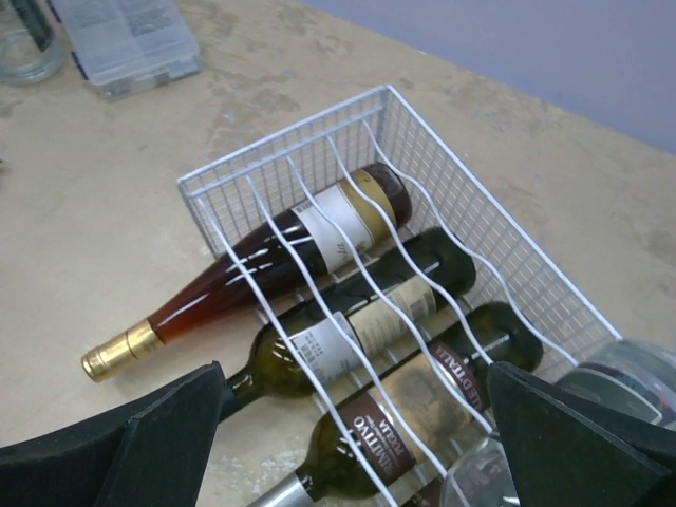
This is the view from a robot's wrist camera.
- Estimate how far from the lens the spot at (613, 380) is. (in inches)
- 9.8 inches.
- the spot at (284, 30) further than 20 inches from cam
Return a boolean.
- True
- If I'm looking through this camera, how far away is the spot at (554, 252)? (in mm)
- 504 millimetres.
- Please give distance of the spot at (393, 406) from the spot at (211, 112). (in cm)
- 43.3 centimetres.
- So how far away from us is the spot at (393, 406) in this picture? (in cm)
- 32.8 centimetres.
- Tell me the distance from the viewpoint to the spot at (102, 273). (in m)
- 0.481 metres.
